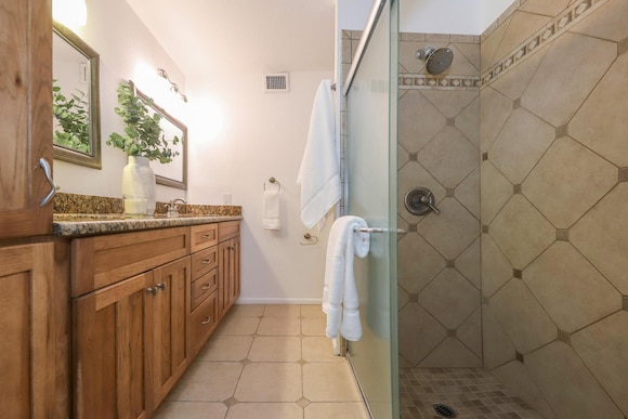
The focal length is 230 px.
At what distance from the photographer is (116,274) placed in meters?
0.68

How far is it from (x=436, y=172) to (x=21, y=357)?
1621 millimetres

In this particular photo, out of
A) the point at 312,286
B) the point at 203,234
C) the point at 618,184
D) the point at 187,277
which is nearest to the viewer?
the point at 618,184

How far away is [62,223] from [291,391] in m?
1.12

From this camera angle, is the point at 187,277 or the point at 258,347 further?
the point at 258,347

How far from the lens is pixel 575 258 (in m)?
0.87

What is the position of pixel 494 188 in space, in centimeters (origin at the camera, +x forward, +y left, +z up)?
(120, -94, 10)

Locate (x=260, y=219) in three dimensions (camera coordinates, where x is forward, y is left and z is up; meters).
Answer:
(2.22, 0.52, -0.10)

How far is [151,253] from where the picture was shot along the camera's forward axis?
0.85 m

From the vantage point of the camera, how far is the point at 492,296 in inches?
47.2

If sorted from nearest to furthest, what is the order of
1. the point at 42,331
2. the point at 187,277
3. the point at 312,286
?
the point at 42,331, the point at 187,277, the point at 312,286

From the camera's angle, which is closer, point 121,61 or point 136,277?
point 136,277

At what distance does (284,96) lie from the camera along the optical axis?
2.23 m

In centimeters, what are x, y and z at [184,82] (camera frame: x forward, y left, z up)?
(221, 123, 119)

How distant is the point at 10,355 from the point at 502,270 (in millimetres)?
1703

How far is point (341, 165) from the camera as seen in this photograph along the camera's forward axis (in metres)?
1.42

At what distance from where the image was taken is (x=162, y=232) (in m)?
0.92

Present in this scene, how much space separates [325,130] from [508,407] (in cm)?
159

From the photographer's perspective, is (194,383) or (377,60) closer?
(377,60)

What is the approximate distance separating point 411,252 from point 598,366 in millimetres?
733

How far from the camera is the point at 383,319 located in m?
0.81

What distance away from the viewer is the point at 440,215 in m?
1.29

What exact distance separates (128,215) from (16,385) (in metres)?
0.87
